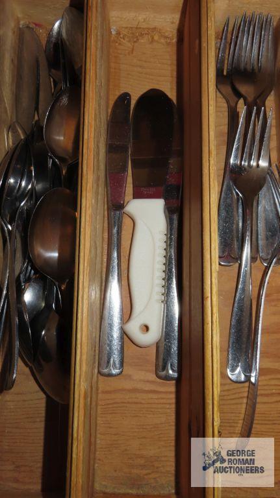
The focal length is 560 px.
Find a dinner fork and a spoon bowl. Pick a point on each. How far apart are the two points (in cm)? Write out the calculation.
Dinner fork: pixel (247, 190), depth ~ 41.2 cm
Spoon bowl: pixel (54, 235), depth ~ 39.9 cm
Gap across the image ~ 14.4 cm
Depth gap = 41.2 - 39.9 = 1.3 cm
Total distance = sqrt(gap across the image**2 + depth gap**2) = sqrt(14.4**2 + 1.3**2) = 14.5 cm
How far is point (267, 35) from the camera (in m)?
0.437
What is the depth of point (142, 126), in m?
0.429
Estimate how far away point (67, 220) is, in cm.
40.5
